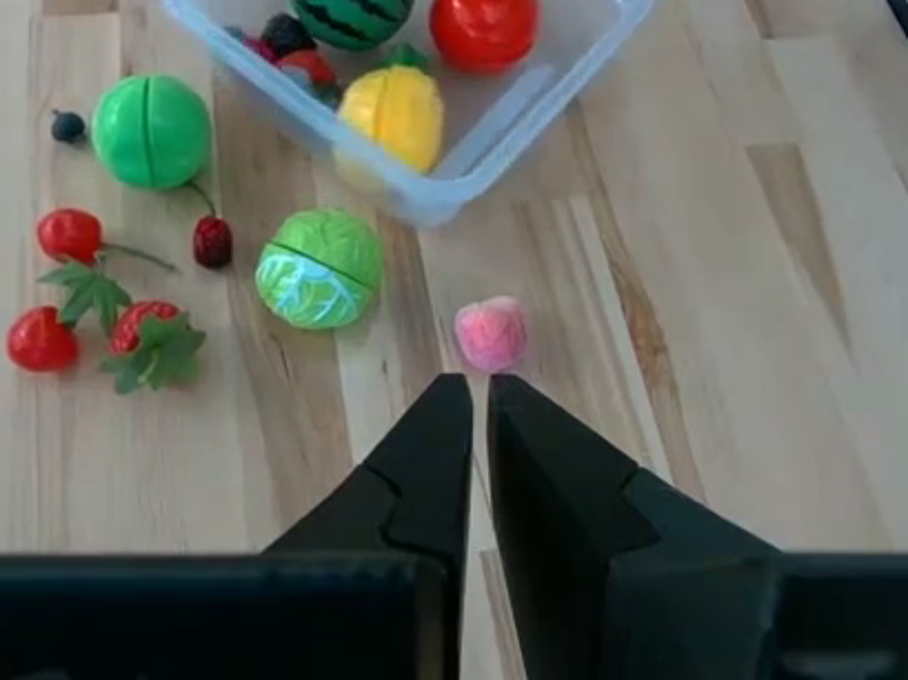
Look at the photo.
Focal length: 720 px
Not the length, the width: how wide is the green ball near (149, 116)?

The green ball near (149, 116) measures 4.7 centimetres across.

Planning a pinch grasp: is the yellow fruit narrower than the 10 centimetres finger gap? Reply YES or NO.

YES

